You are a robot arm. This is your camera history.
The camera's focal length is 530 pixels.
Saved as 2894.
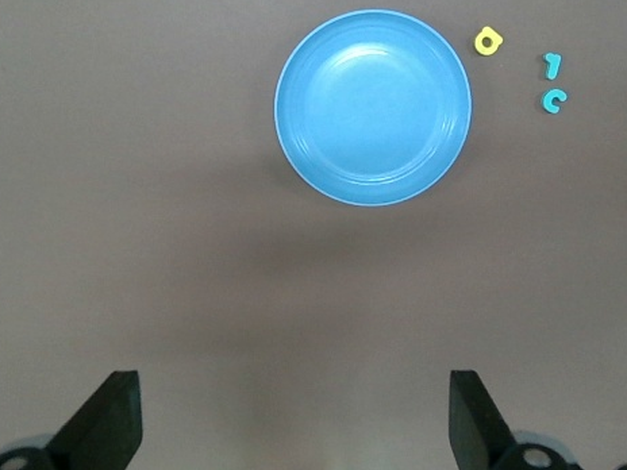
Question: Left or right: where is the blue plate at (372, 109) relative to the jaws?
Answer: right

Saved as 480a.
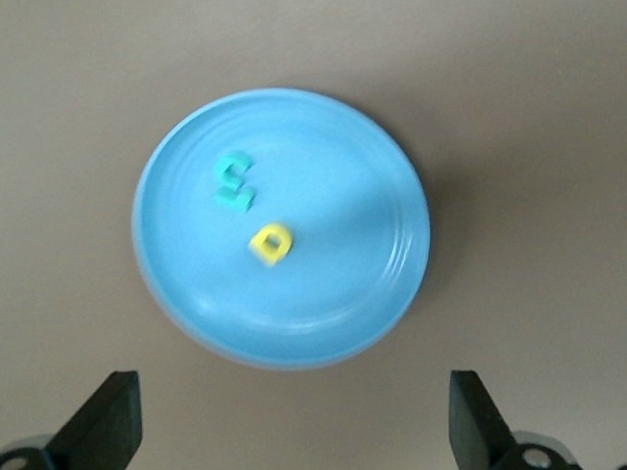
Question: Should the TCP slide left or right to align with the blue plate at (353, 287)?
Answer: right

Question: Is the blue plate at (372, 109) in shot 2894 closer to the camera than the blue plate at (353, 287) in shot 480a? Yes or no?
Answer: No

